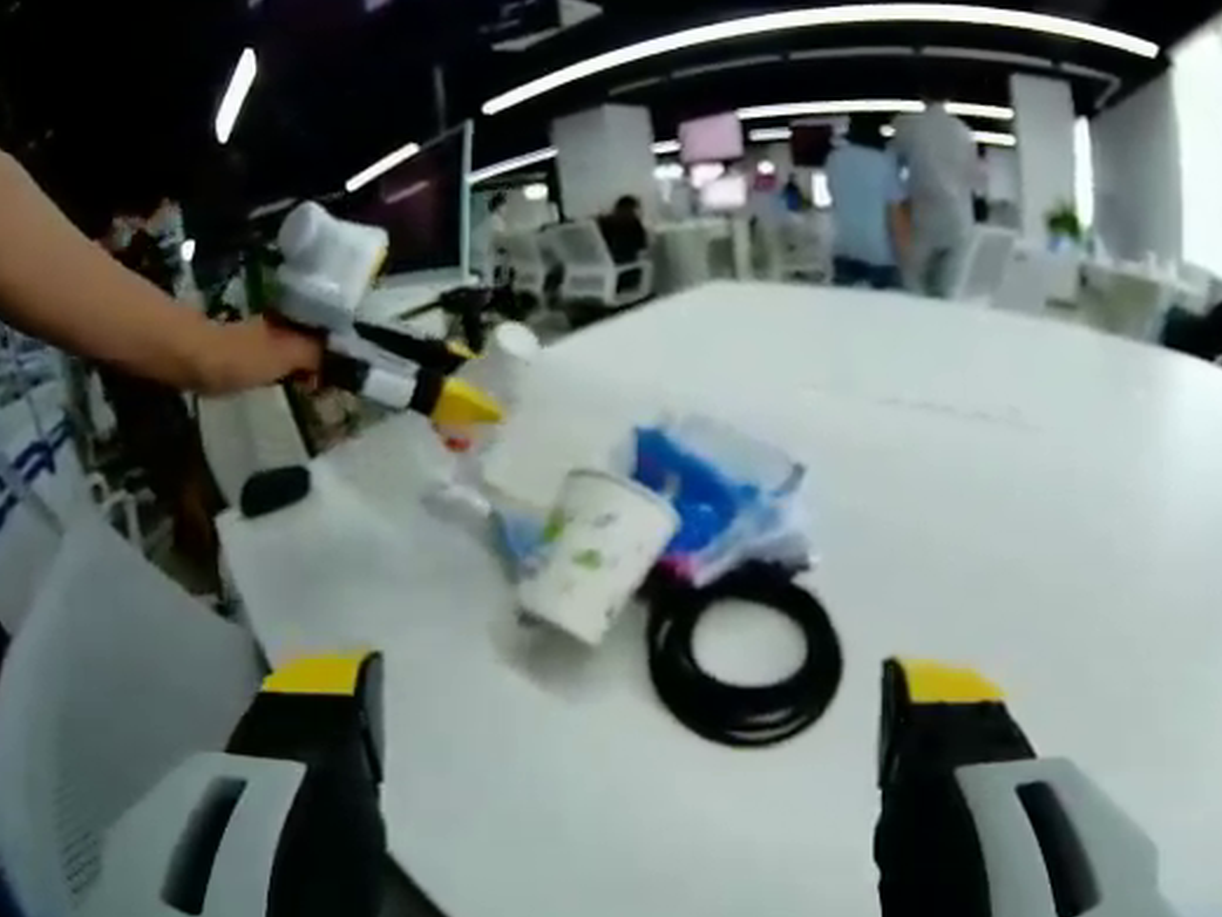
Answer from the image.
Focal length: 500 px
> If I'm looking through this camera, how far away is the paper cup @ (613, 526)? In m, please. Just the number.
0.246
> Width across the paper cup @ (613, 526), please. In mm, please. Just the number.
56
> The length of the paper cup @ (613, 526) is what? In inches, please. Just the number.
3.2
